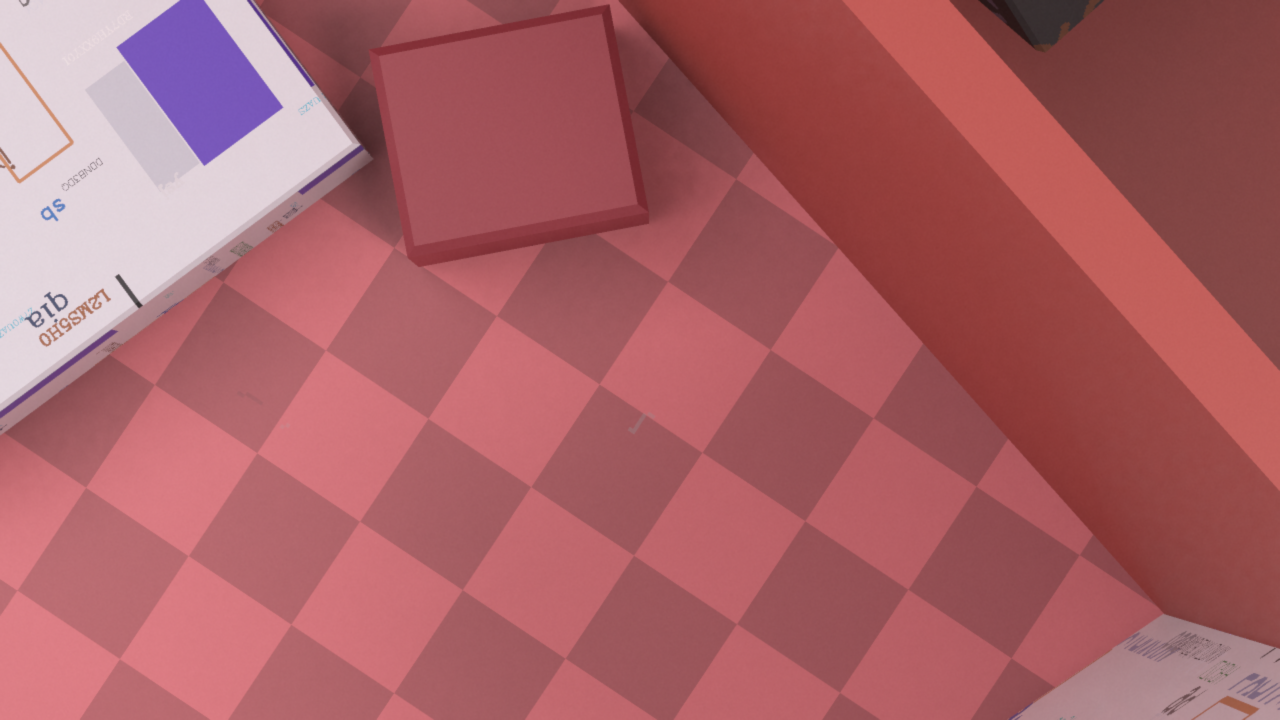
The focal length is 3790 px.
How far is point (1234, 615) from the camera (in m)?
0.50
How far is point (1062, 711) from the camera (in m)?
0.56
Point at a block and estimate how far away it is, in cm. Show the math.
Pixel: (509, 136)
Edge pixels: (389, 159), (629, 113)
Size in the image = √((629 - 389)² + (159 - 113)²) = 244 px
True size ≈ 3.6 cm
Depth = focal length · true size / size in the image = 3790 · 3.6 / 244 = 55.9 cm
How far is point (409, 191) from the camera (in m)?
0.56
